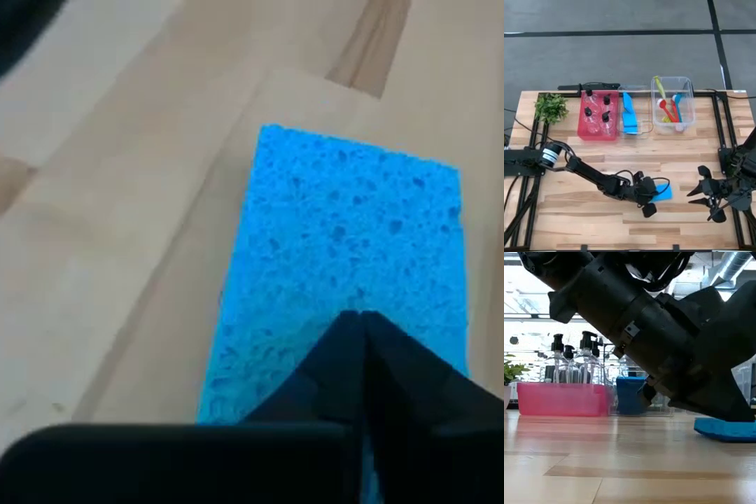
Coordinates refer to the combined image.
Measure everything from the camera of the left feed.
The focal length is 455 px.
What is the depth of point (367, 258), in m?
0.121
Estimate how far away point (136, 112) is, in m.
0.147
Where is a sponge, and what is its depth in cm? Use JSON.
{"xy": [346, 240], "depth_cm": 12.2}
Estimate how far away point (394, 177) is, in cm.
13.5
